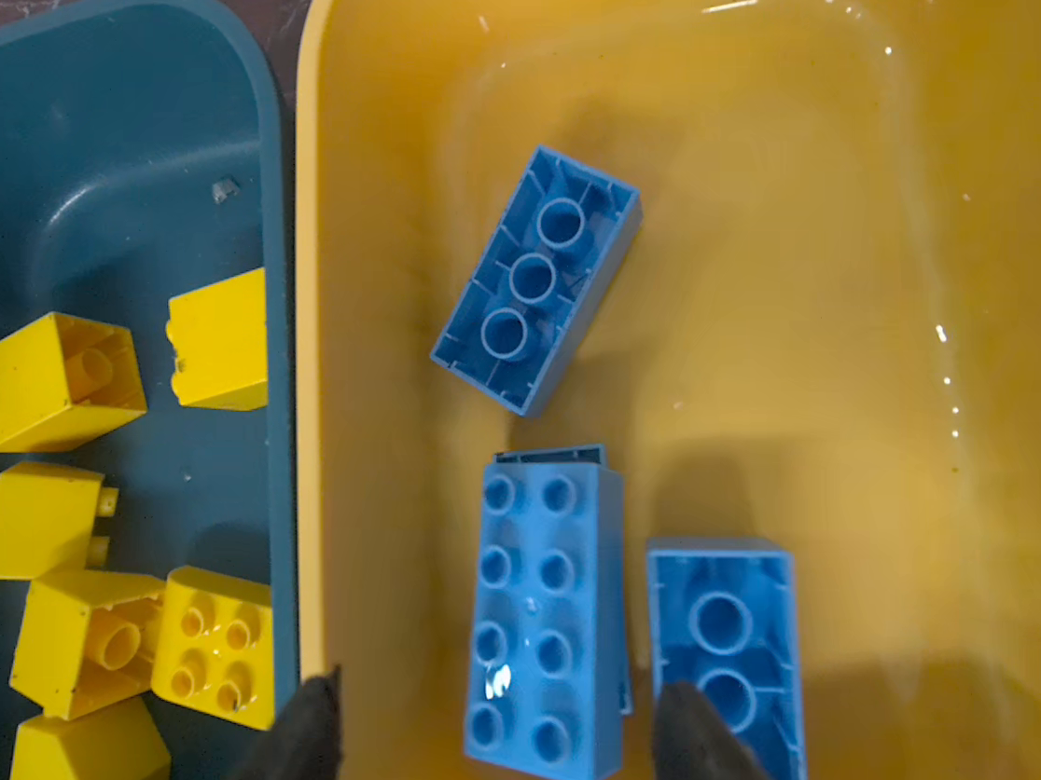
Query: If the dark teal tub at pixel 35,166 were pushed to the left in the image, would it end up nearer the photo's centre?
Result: no
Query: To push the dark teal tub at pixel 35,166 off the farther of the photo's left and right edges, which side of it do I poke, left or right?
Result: left
